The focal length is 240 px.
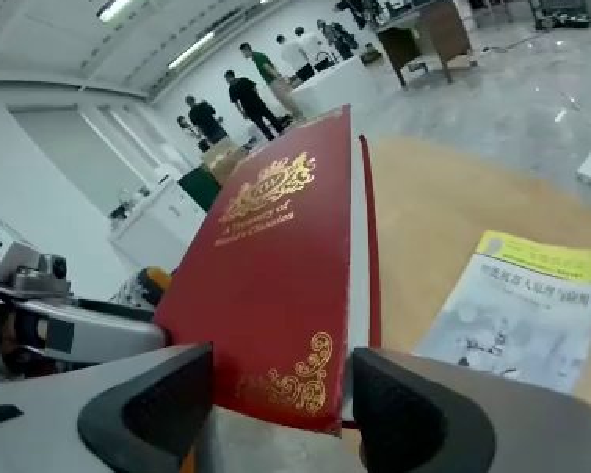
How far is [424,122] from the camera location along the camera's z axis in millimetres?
1569

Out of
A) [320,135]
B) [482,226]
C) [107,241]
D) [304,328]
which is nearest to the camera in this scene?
[304,328]

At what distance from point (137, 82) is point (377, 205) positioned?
227.21 inches

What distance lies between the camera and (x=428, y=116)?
1595 mm

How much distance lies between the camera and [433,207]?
42.8cm

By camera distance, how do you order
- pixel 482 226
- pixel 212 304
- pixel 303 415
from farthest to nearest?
1. pixel 482 226
2. pixel 212 304
3. pixel 303 415

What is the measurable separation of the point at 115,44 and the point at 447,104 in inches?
156.47

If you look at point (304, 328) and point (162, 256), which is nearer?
point (304, 328)

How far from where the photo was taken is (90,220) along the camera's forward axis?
61.15 inches

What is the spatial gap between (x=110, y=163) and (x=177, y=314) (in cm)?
344.4

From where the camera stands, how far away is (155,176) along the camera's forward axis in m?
3.26

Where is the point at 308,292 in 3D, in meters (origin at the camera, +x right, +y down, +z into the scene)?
(0.006, 0.026, 0.107)

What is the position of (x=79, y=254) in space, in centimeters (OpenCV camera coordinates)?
(-151.9, 13.2, 129.7)

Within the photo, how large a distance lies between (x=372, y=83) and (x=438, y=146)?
105.27 inches

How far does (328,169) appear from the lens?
164 mm

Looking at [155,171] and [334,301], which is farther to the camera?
[155,171]

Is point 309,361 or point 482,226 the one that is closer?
point 309,361

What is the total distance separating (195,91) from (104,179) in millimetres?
3537

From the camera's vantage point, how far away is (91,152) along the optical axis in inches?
88.28

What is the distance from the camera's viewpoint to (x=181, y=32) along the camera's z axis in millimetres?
3298

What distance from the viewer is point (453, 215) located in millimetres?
386

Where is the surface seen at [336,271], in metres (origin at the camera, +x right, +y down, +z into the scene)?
(0.018, 0.016, 0.105)

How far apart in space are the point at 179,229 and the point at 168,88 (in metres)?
4.61
